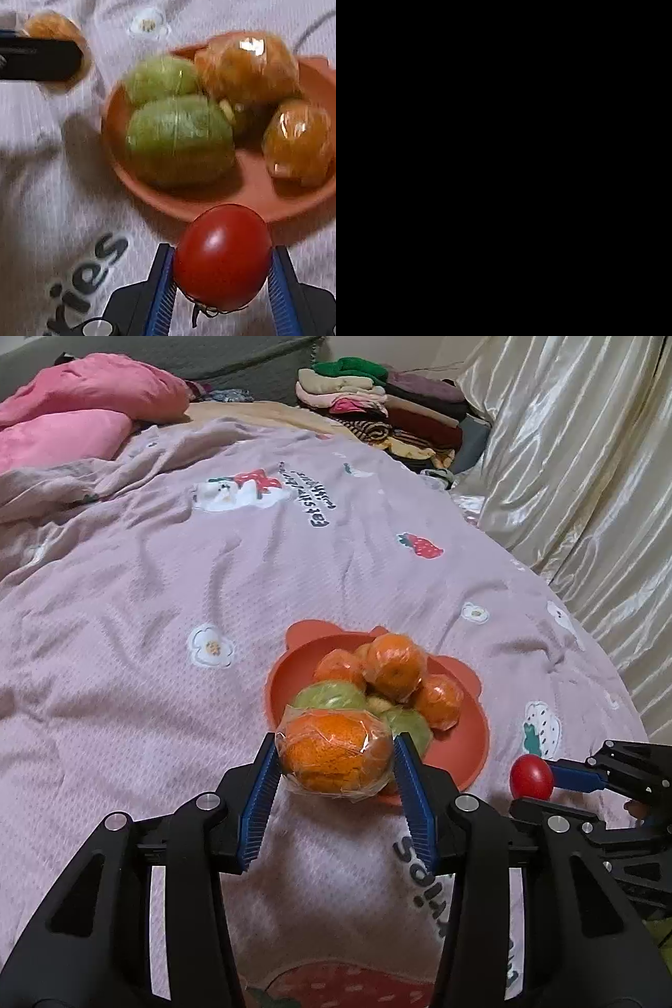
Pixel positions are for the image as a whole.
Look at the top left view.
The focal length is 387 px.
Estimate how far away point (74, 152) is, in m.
0.216
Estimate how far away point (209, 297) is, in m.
0.104
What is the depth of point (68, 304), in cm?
16.3
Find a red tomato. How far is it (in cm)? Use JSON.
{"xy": [223, 254], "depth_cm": 10.4}
